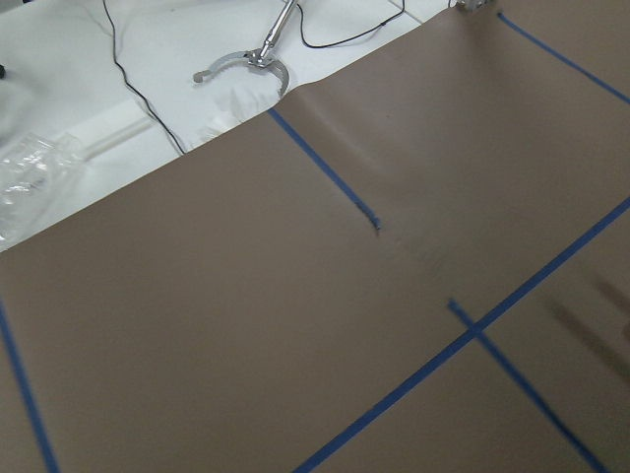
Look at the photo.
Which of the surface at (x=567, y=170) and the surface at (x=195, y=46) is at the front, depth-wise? The surface at (x=567, y=170)
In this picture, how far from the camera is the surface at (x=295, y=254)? 53.1 cm
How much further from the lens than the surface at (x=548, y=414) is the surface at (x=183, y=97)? 37.5 cm
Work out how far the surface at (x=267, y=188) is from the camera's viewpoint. 57.9 cm
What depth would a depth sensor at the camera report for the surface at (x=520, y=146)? 59.9 cm
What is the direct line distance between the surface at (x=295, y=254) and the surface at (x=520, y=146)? 33.0 cm
